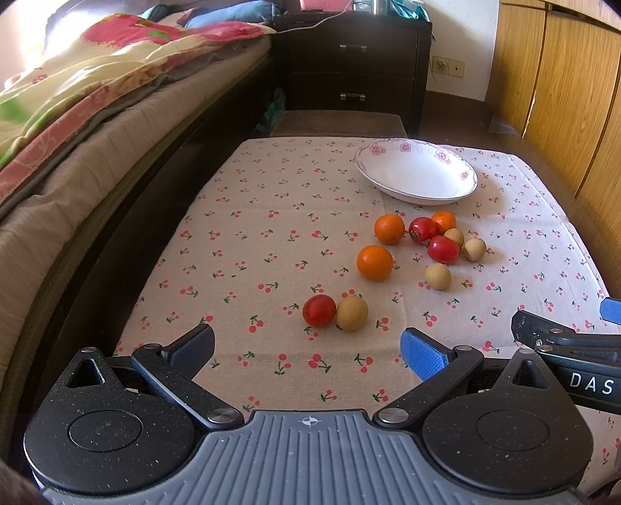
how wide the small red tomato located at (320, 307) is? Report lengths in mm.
Looks like 29 millimetres.
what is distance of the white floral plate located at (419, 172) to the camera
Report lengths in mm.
Depth: 424 millimetres.
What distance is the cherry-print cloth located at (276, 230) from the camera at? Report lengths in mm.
343 millimetres or so.
